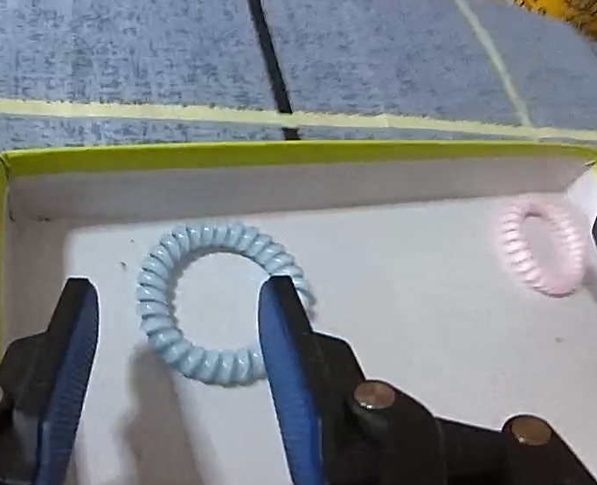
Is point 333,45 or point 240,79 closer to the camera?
point 240,79

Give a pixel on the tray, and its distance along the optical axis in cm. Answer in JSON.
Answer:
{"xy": [272, 152], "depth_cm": 16.6}

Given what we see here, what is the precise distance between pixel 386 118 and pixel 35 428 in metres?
0.202

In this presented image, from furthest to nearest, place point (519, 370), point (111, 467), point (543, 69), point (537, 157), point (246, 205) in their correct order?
point (543, 69) → point (537, 157) → point (519, 370) → point (246, 205) → point (111, 467)

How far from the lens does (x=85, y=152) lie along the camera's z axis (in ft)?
0.452

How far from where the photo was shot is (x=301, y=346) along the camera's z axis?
0.318 ft

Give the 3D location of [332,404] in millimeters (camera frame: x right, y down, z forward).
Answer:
(6, 26, 83)

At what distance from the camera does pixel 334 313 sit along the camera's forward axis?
18.0 centimetres

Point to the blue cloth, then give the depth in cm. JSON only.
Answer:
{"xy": [97, 25], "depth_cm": 19.9}

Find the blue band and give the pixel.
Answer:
[224,305]

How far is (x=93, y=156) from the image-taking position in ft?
0.459

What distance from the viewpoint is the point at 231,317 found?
0.538 ft

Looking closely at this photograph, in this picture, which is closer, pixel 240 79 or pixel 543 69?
pixel 240 79

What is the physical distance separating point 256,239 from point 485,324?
0.099m

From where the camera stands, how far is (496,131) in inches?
10.50

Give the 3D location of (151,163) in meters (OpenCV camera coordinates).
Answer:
(-0.042, -0.023, 0.150)

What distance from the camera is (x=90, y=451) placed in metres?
0.131

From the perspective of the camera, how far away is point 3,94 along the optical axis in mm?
168

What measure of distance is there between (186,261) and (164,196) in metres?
0.022

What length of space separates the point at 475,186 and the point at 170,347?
5.71 inches
